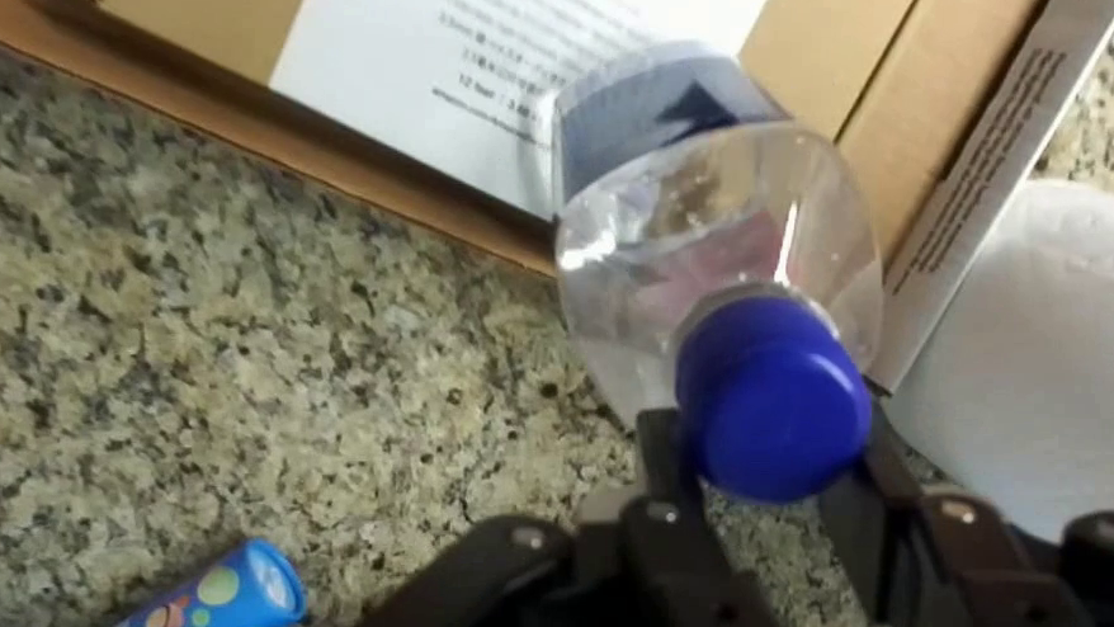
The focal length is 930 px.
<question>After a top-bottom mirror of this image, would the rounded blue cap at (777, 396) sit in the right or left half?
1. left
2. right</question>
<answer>2. right</answer>
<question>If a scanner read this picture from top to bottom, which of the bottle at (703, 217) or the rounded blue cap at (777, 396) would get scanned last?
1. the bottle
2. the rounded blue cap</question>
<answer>2. the rounded blue cap</answer>
